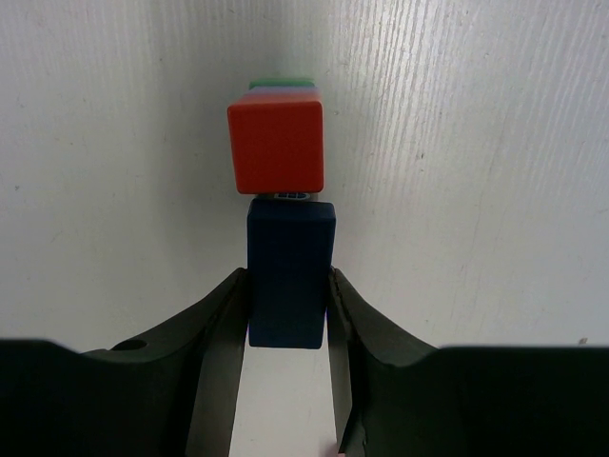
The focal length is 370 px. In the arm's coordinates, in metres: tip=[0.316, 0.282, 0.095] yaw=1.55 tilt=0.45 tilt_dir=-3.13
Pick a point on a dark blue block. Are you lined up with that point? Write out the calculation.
Dark blue block: pixel (290, 233)
Where the gripper would land: (289, 275)
Error right in the image ≈ 0.002 m
Error up in the image ≈ 0.022 m
Image right, in the arm's axes = (cos(yaw), sin(yaw)) = (cos(1.55), sin(1.55)) = (0.021, 1.000)
Image up, in the arm's axes = (-sin(yaw), cos(yaw)) = (-1.000, 0.021)
Move = error right * image right + error up * image up = 0.002 * (0.021, 1.000) + 0.022 * (-1.000, 0.021) = (-0.022, 0.002) m
Goal = tip + move = (0.316, 0.282) + (-0.022, 0.002) = (0.294, 0.284) m
Length of the move = sqrt((-0.022)^2 + 0.002^2) = 0.022 m
Lined up (within 0.02 m)? 0.022 >= 0.02, so no
